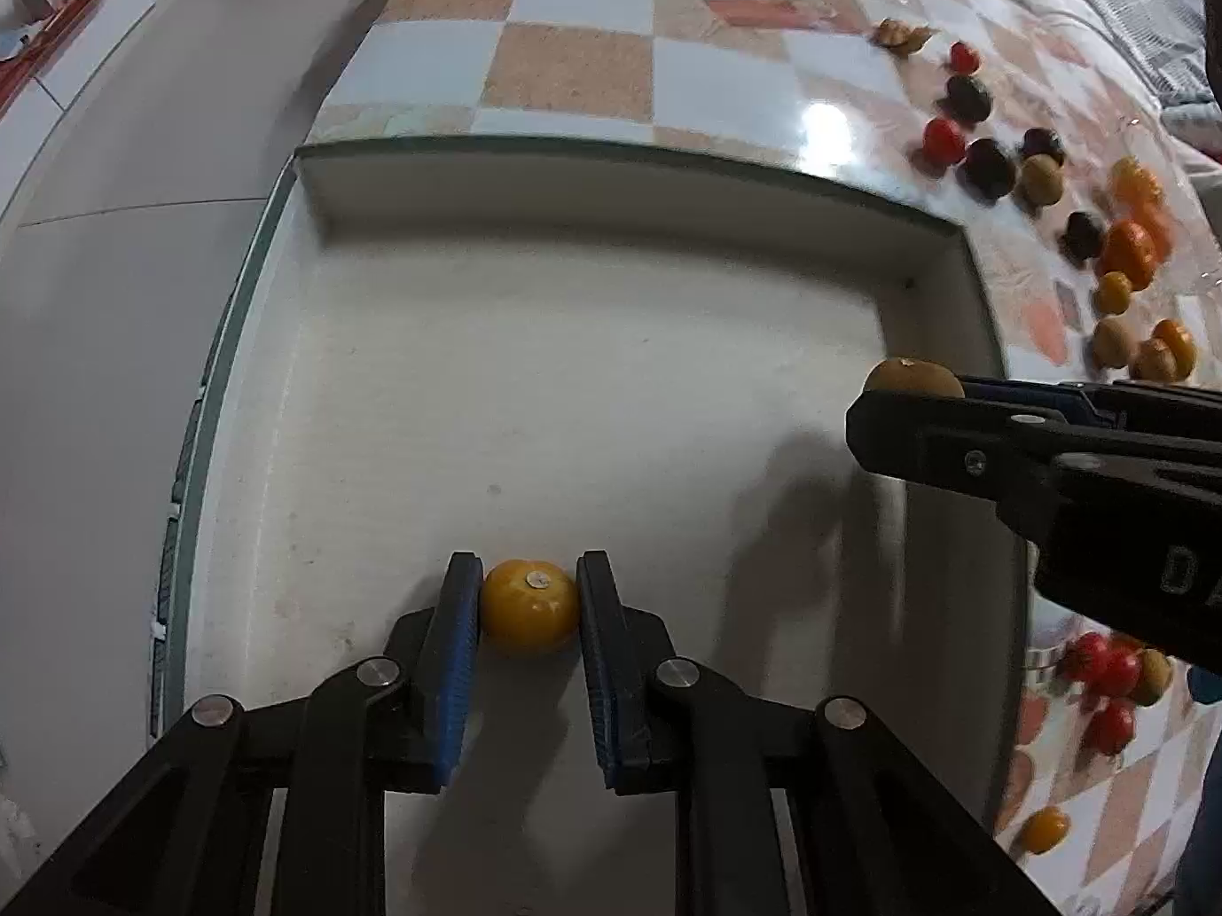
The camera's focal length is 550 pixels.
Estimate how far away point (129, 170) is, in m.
0.923
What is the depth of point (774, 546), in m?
0.133
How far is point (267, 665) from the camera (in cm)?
12.7
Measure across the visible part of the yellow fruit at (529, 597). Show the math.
True span ≈ 2.0 cm
Edges: (529, 560), (529, 653)
Span in the image = 653 − 560 = 93 px
